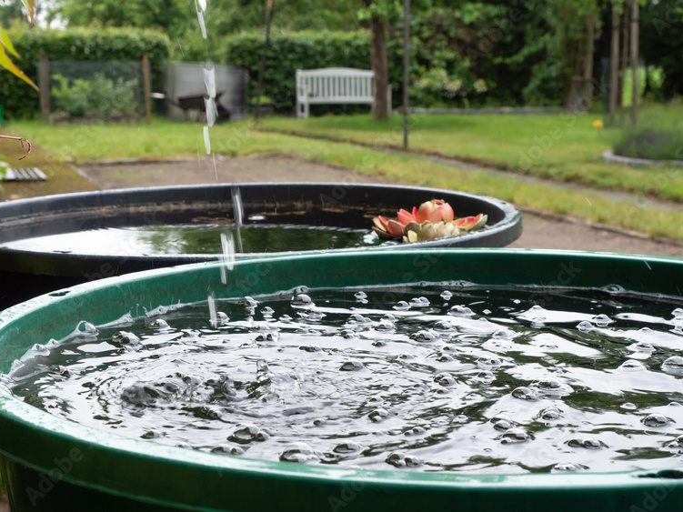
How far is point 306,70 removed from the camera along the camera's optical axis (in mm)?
23103

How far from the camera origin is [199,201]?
422 cm

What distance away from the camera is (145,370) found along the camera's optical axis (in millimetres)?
1719

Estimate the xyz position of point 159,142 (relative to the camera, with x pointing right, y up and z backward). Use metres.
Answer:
(-3.23, 2.02, -13.97)

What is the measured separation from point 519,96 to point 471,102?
155cm

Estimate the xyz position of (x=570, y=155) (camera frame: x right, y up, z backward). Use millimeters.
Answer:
(3405, 1489, -11954)

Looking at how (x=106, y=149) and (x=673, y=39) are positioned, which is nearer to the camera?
(x=106, y=149)

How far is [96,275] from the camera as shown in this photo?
237 cm

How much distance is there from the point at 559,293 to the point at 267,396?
109 cm

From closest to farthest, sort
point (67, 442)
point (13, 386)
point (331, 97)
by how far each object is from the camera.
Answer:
point (67, 442)
point (13, 386)
point (331, 97)

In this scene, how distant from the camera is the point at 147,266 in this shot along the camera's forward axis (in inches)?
94.6

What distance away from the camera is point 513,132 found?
53.5 feet

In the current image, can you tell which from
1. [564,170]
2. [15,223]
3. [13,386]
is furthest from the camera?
[564,170]

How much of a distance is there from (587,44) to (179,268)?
21.9m

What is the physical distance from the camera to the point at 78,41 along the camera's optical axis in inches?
834

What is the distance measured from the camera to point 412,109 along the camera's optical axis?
2277cm

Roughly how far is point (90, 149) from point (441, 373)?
12.2m

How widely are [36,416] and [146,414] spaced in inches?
16.6

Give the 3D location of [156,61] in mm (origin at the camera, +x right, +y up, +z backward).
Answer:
(-5146, 5424, -21917)

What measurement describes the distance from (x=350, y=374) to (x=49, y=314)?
0.71 metres

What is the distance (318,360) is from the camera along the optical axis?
1805mm

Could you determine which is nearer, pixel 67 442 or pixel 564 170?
pixel 67 442

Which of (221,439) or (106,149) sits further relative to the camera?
(106,149)
